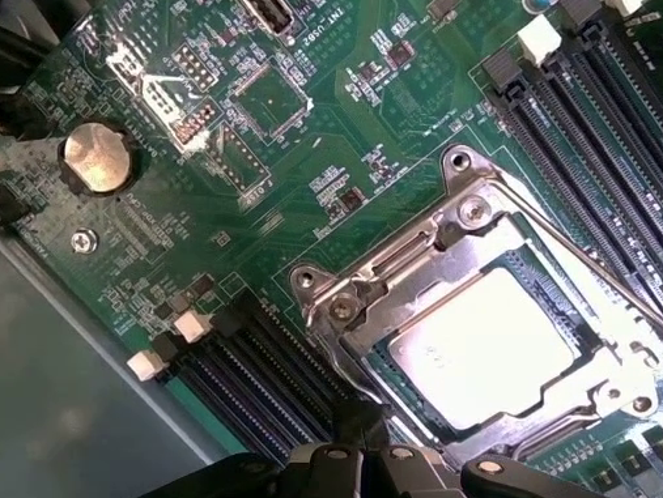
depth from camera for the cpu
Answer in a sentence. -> It's 15.1 centimeters away.
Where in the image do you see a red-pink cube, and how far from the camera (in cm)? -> This image doesn't seem to have a red-pink cube in it.
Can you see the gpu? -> Nope
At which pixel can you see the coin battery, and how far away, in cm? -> column 96, row 156, 14.7 centimeters
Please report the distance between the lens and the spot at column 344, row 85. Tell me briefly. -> About 14.1 centimeters from the camera.
